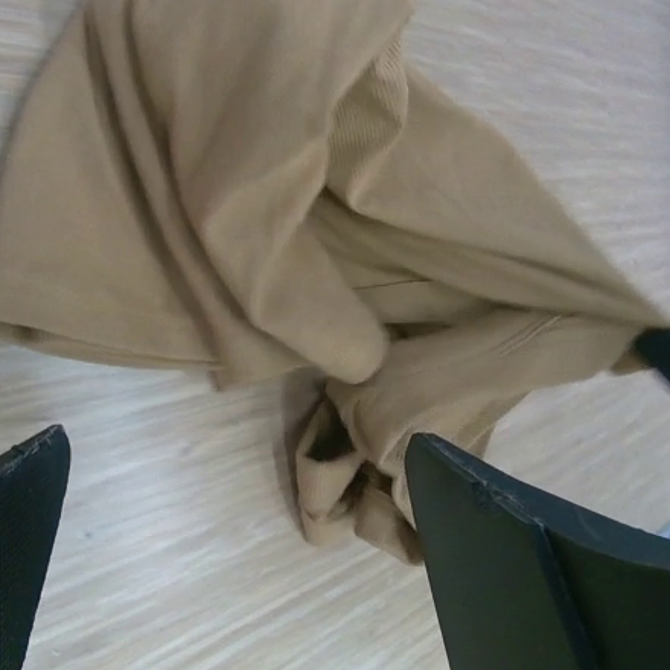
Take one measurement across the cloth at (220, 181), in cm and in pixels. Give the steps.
Physical span ≈ 23.0 cm
Edges: (42, 66), (540, 387)
Span in the image = √((540 - 42)² + (387 - 66)²) = 592 px
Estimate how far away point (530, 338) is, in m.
0.247
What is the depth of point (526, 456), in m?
0.415
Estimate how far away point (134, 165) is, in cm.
23.4
